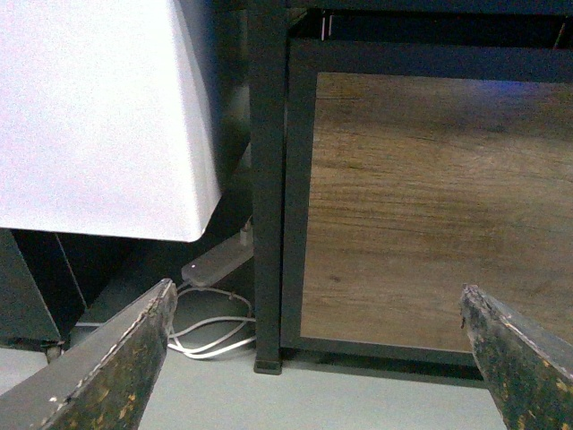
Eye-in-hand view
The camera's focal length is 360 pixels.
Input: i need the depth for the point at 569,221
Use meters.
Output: 0.401 m or so.
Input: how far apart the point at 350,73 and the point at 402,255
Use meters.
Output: My estimate is 0.233 m.
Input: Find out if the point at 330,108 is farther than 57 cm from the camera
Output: No
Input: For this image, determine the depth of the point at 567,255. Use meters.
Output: The depth is 0.426 m.
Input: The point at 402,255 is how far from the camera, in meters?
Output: Depth: 0.452 m.
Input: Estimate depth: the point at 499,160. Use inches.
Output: I'd estimate 14.6 in.
